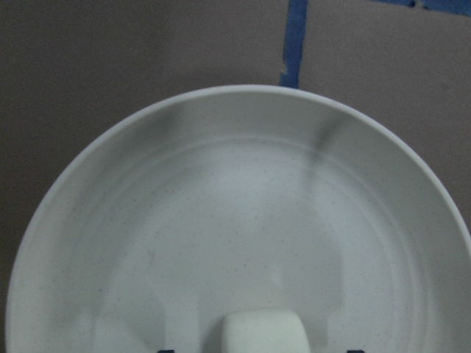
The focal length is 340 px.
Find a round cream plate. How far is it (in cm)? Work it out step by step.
Pixel: (221, 184)
Endpoints: (238, 85), (238, 311)
Size in the image = 311 - 85 = 226 px
Physical size: about 10.9 cm
Depth = focal length * physical size / size in the image = 340 * 10.9 / 226 = 16.4 cm
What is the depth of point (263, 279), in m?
0.171
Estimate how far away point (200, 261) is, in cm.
17.0
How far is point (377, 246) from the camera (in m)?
0.174
